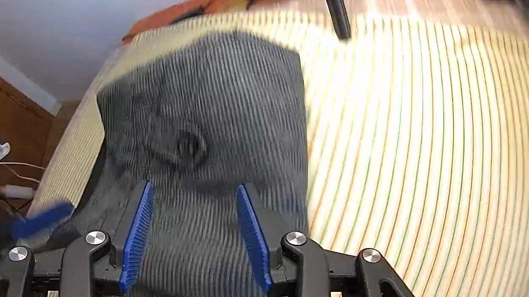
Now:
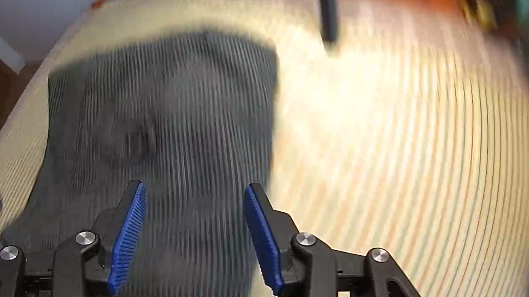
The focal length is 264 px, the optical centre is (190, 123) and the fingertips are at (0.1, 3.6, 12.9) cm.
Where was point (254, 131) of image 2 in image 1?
[285, 126]
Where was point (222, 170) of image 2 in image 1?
[261, 165]
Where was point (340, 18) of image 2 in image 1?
[349, 11]
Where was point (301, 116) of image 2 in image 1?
[326, 108]
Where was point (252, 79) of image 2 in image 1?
[278, 77]
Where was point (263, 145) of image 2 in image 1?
[295, 139]
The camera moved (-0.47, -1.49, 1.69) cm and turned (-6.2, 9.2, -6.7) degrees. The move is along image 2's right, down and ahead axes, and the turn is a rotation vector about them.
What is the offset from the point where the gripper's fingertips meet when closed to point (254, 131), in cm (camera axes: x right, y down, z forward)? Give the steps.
In image 1: (285, 126)
Lens distortion: small
Without the rotation = (285, 126) rotated by (6.2, -9.2, 6.7) degrees = (240, 106)
Disparity in y = 106 - 131 = -25 px
Pixels from centre = 106 - 123 = -17 px
Depth = (focal length · move down - pixels from centre · move ahead) / disparity = (264 · (-1.49) - (-17) · 1.69) / (-25) = (-393.36 - (-28.73)) / (-25) = -364.63 / (-25) = 14.6 cm
Right of the camera = (x - centre x) · depth / focal length = (254 - 190) · 14.6 / 264 = 3.5 cm
Down from the camera = (y - centre y) · depth / focal length = (131 - 123) · 14.6 / 264 = 0.4 cm
Offset = (right, down, depth) - fingertips = (3.5, 0.4, 14.6) - (0.1, 3.6, 12.9) = (3.4, -3.2, 1.7) cm
Between the fingers? no
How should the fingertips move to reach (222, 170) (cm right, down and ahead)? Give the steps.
In image 1: (261, 165)
Lens distortion: small
Without the rotation = (261, 165) rotated by (6.2, -9.2, 6.7) degrees = (213, 141)
Disparity in y = 141 - 170 = -29 px
Pixels from centre = 141 - 123 = 18 px
Depth = (focal length · move down - pixels from centre · move ahead) / disparity = (264 · (-1.49) - 18 · 1.69) / (-29) = (-393.36 - 30.42) / (-29) = -423.78 / (-29) = 14.6 cm
Right of the camera = (x - centre x) · depth / focal length = (222 - 190) · 14.6 / 264 = 1.8 cm
Down from the camera = (y - centre y) · depth / focal length = (170 - 123) · 14.6 / 264 = 2.6 cm
Offset = (right, down, depth) - fingertips = (1.8, 2.6, 14.6) - (0.1, 3.6, 12.9) = (1.7, -1.0, 1.7) cm
Between the fingers? no
